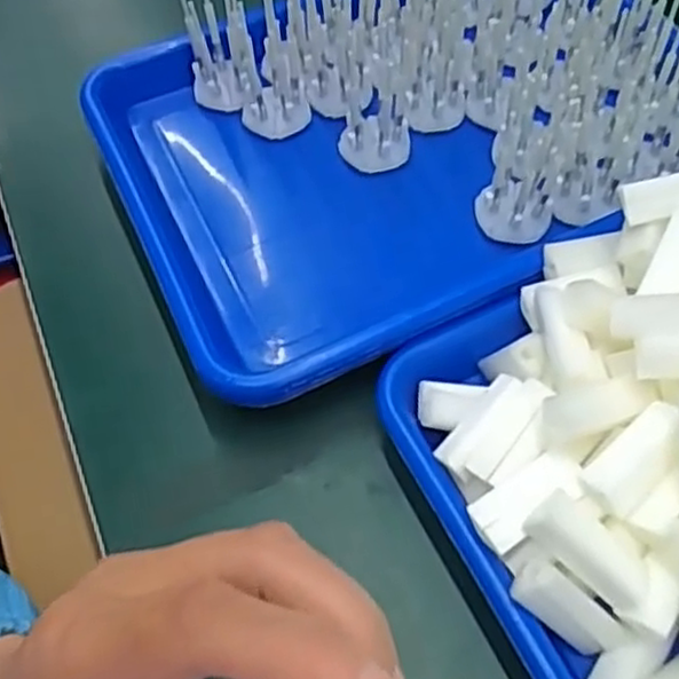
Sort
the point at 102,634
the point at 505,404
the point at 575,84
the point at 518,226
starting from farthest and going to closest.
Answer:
1. the point at 575,84
2. the point at 518,226
3. the point at 505,404
4. the point at 102,634

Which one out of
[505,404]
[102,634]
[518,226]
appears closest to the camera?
[102,634]

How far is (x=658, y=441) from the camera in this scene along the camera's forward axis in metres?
0.299

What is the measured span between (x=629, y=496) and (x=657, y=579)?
31mm

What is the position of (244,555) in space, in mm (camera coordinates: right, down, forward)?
(-21, 49, 187)

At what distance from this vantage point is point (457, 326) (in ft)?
1.213

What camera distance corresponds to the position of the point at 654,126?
1.388 ft

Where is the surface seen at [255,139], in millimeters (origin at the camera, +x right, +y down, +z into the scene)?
(-48, -117, 460)

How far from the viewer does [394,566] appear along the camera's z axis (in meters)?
0.347

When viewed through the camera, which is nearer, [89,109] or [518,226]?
[518,226]

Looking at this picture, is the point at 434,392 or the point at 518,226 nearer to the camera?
the point at 434,392

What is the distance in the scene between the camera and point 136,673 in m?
0.173

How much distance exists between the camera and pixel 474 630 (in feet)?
1.076

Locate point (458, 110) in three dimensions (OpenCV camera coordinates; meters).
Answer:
(0.069, -0.133, 0.453)

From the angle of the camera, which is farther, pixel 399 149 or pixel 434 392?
pixel 399 149

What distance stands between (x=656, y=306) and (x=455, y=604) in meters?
0.145

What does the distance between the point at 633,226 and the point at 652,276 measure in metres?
0.024

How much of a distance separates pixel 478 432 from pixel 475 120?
0.693 ft

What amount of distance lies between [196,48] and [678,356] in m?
0.314

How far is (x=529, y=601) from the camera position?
297 mm

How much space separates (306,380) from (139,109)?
229mm

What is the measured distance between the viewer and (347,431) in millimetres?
374

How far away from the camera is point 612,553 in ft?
0.973
